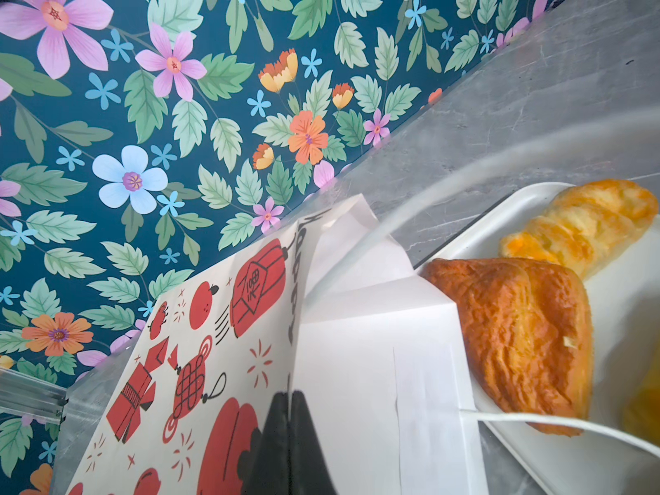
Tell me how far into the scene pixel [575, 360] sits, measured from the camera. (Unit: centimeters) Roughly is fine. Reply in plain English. Pixel [575, 360] has a depth from the camera of 20 centimeters.
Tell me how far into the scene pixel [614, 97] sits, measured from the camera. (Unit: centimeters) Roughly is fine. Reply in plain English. Pixel [614, 97] has a depth from the camera of 39 centimeters.
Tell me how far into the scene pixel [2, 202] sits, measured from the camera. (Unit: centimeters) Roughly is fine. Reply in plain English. Pixel [2, 202] has a depth from the camera of 27 centimeters.
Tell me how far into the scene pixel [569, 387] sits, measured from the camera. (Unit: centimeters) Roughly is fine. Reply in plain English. Pixel [569, 387] has a depth from the camera of 20 centimeters.
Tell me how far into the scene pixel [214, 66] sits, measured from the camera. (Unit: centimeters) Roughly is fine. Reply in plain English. Pixel [214, 66] has a depth from the camera of 34 centimeters.
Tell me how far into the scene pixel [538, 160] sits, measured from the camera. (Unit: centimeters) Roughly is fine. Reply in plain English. Pixel [538, 160] has a depth from the camera of 37 centimeters.
